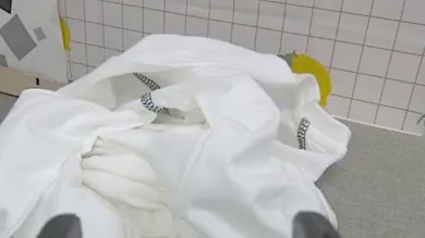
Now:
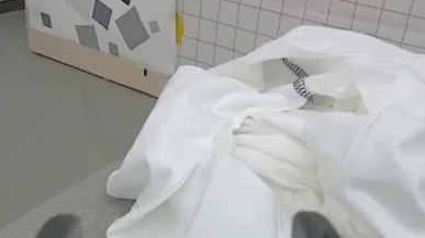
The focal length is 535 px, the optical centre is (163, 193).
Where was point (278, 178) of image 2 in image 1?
[131, 200]
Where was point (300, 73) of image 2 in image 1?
[151, 85]
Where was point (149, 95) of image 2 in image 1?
hidden
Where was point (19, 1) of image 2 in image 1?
out of view
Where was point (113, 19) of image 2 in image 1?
out of view
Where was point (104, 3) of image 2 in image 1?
out of view
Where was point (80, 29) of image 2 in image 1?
out of view
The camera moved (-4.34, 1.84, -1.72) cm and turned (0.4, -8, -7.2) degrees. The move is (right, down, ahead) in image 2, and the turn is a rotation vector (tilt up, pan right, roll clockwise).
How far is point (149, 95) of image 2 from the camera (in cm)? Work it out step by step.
Same point in image 1: hidden, so can't triangulate
Depth ≈ 142.2 cm
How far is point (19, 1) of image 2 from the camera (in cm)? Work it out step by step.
Same point in image 1: out of view, so can't triangulate
Depth ≈ 198.7 cm
